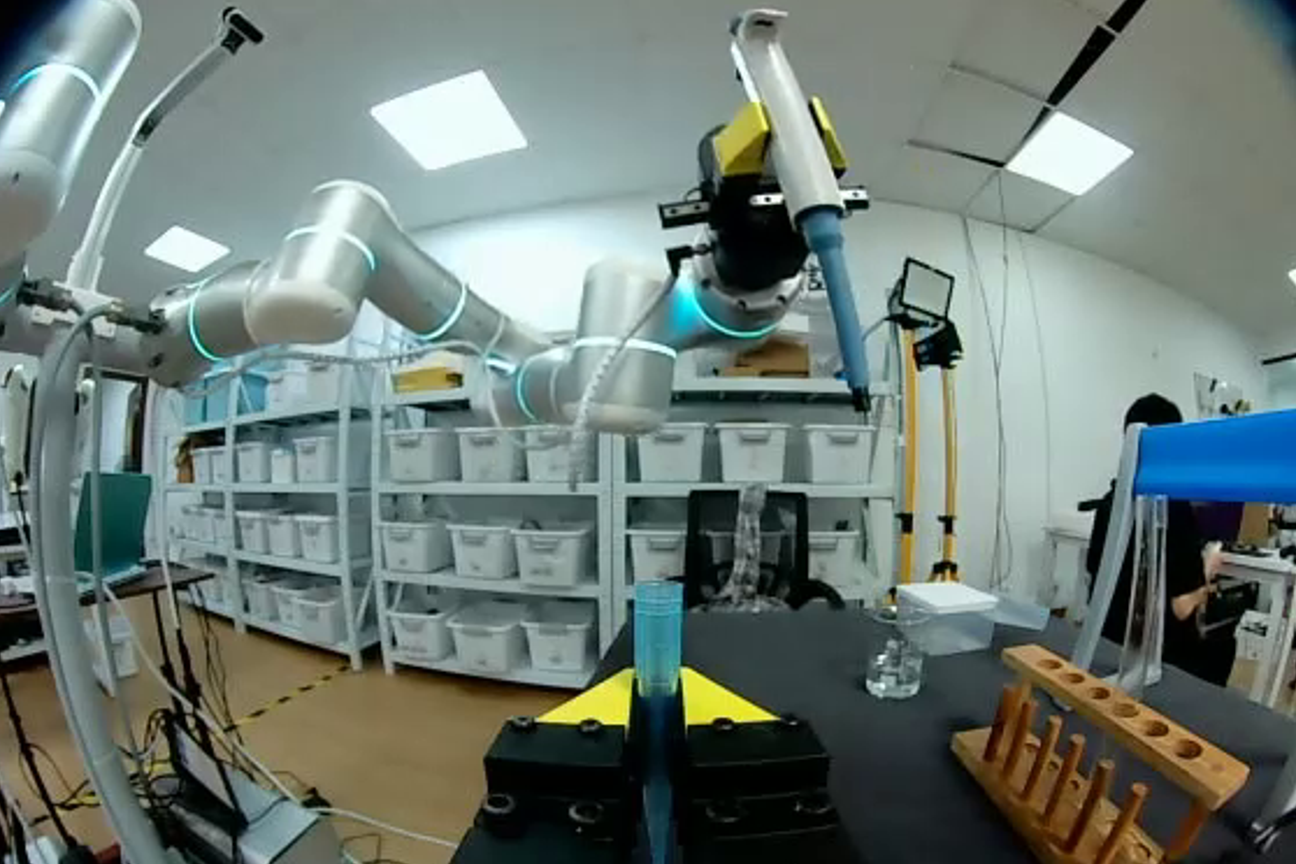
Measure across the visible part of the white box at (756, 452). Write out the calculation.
Actual size ≈ 23.9 cm
Edges: (723, 452), (783, 452)
Size in the image = 783 − 723 = 60 px
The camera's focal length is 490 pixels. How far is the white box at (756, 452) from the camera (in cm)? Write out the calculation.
Distance from the camera = focal length × actual size ÷ size in the image = 490 × 23.9 ÷ 60 = 195.2 cm
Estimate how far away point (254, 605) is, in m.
2.241
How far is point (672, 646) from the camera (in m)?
0.108
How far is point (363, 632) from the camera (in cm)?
219.3
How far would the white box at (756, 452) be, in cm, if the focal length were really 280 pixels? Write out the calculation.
Distance from the camera = focal length × actual size ÷ size in the image = 280 × 23.9 ÷ 60 = 111.5 cm
